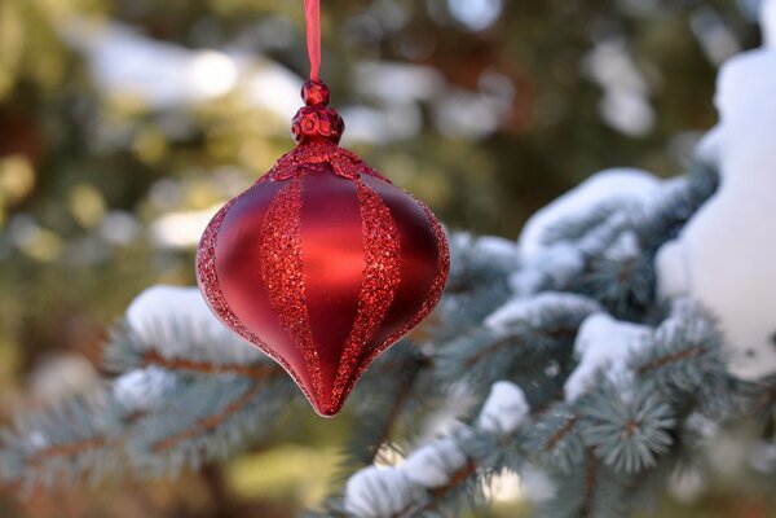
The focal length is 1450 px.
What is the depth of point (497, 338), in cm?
63.7
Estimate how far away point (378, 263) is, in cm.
51.8
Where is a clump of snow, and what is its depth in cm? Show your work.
Location: (185, 326)
Edges: (131, 303), (260, 359)
Span in pixels = √((260 - 131)² + (359 - 303)²) = 141 px
Actual span ≈ 6.4 cm
Depth = focal length × actual span / span in pixels = 1450 × 6.4 / 141 = 65.8 cm
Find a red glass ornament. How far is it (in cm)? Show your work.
Location: (323, 259)
Edges: (316, 80), (329, 415)
Span in pixels = √((329 - 316)² + (415 - 80)²) = 335 px
Actual span ≈ 12.1 cm
Depth = focal length × actual span / span in pixels = 1450 × 12.1 / 335 = 52.4 cm
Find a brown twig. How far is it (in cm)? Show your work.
Location: (211, 367)
Edges: (142, 360), (282, 373)
Span in pixels = √((282 - 142)² + (373 - 360)²) = 141 px
Actual span ≈ 6.4 cm
Depth = focal length × actual span / span in pixels = 1450 × 6.4 / 141 = 65.8 cm
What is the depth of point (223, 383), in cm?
67.1
